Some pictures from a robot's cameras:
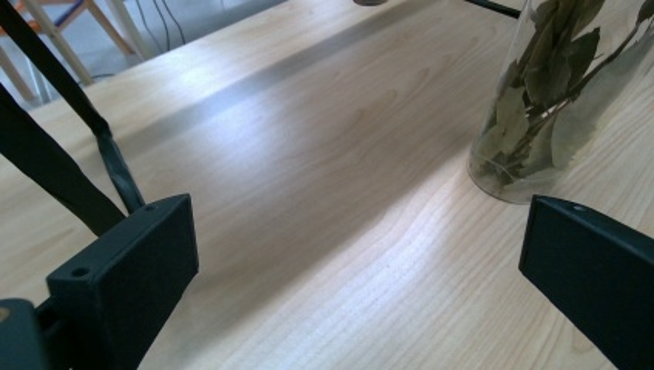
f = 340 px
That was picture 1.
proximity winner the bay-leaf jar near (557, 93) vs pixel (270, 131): the bay-leaf jar near (557, 93)
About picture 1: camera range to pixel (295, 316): 18.3 cm
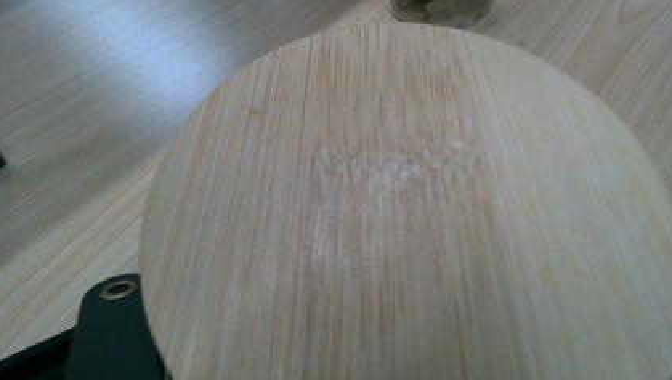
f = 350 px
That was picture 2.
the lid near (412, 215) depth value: 6.2 cm
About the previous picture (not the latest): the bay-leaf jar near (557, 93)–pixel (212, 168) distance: 23.0 cm
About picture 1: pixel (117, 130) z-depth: 30.4 cm
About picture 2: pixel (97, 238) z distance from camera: 24.7 cm
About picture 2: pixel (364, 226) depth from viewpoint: 6.1 cm
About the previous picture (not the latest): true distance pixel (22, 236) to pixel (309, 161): 21.0 cm
